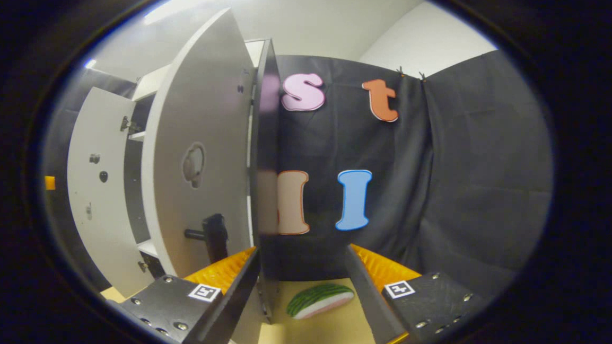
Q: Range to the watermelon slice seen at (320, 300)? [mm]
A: 495 millimeters
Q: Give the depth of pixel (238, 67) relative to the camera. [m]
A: 0.247 meters
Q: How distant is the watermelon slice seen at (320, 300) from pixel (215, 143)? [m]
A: 0.712 meters
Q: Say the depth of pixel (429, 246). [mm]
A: 670 millimeters
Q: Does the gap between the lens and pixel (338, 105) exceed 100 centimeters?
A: no
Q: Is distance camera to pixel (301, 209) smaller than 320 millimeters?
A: no
